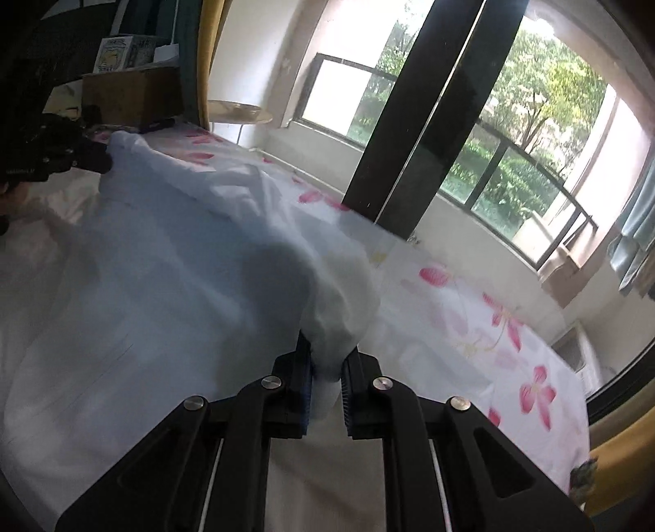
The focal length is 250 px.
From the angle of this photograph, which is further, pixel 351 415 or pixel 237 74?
pixel 237 74

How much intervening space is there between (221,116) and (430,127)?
0.844 metres

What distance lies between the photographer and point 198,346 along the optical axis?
137 millimetres

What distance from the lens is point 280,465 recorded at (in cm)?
10.6

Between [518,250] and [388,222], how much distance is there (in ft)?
5.454

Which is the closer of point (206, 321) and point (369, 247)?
point (206, 321)

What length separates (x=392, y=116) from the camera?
29.5 centimetres

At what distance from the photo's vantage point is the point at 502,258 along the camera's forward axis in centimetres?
141.6

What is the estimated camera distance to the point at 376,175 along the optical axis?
0.352m

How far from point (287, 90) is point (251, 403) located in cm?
198.7

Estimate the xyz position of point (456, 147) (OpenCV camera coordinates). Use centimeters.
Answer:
(18.3, -17.4, 28.8)

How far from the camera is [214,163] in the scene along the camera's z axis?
1.075 feet

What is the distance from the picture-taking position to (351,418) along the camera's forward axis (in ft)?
0.222

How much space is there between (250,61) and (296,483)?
1891mm

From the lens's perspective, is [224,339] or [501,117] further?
[501,117]

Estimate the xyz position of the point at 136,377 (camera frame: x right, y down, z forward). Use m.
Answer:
(-0.115, 0.064, 0.111)

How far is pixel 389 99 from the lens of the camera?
0.283 meters
